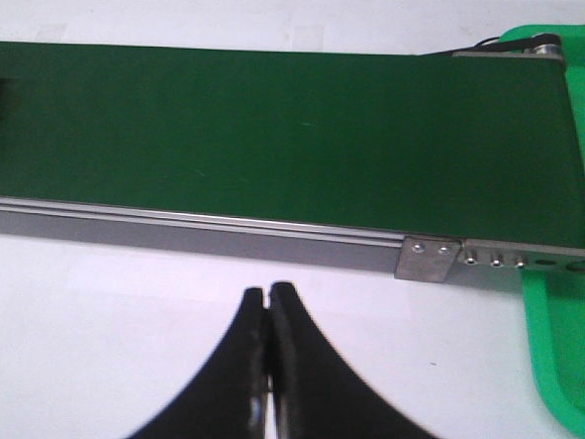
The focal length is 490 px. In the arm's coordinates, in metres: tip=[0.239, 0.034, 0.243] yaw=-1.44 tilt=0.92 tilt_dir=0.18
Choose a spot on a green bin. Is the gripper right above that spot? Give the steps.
Green bin: pixel (555, 340)
Going straight down, the gripper lands at: (302, 433)
Offset right in the picture ≈ 0.171 m
Offset up in the picture ≈ 0.051 m
Picture right, in the arm's axes = (cos(yaw), sin(yaw)) = (cos(-1.44), sin(-1.44)) = (0.130, -0.991)
Picture up, in the arm's axes = (-sin(yaw), cos(yaw)) = (0.991, 0.130)
Move = offset right × picture right + offset up × picture up = 0.171 × (0.130, -0.991) + 0.051 × (0.991, 0.130) = (0.073, -0.163) m
Goal = tip + move = (0.239, 0.034) + (0.073, -0.163) = (0.312, -0.129) m
Distance to move = √(0.073² + (-0.163)²) = 0.179 m
Lined up (within 0.02 m)? 0.179 ≥ 0.02, so no
